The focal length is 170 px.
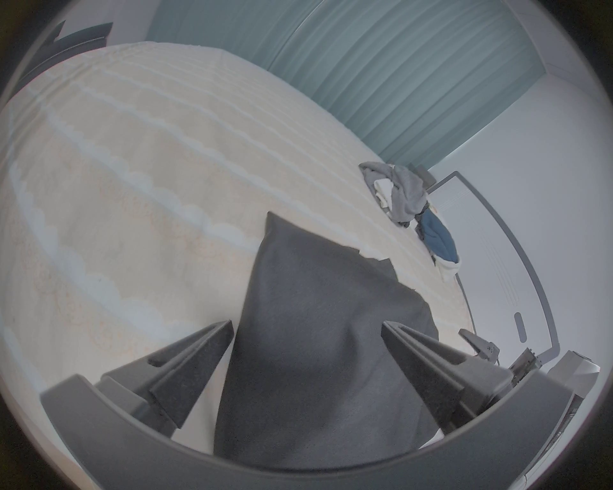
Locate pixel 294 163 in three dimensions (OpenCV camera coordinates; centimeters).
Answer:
(-1.7, -12.4, 23.5)

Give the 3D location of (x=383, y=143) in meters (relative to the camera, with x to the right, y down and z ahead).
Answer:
(0.712, -0.929, 1.280)

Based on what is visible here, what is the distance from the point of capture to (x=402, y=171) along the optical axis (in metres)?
0.427

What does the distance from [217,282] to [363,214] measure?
0.268 m

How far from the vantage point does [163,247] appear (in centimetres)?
8.6

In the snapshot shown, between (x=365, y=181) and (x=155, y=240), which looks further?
(x=365, y=181)

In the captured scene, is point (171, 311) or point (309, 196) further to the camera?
point (309, 196)

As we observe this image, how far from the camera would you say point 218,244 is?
11.1cm

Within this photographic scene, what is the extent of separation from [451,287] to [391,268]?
2.184 feet

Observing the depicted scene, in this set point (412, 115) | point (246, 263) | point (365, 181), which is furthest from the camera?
point (412, 115)

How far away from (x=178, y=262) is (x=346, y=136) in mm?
841

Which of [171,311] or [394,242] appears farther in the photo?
[394,242]

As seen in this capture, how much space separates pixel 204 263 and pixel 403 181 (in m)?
0.498

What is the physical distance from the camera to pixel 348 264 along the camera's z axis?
0.168 m

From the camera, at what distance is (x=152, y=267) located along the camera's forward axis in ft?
0.252

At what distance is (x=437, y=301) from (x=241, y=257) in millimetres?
495

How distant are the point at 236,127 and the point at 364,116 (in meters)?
1.422

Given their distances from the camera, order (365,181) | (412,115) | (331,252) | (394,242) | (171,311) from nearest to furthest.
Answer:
(171,311) < (331,252) < (394,242) < (365,181) < (412,115)

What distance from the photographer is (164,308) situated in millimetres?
72

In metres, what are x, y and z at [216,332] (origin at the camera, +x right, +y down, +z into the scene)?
(-0.045, 0.044, 0.072)

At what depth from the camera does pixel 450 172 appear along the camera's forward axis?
3.606ft

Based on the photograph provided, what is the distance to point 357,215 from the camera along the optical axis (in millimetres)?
275

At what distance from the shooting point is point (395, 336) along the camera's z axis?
7.7 cm
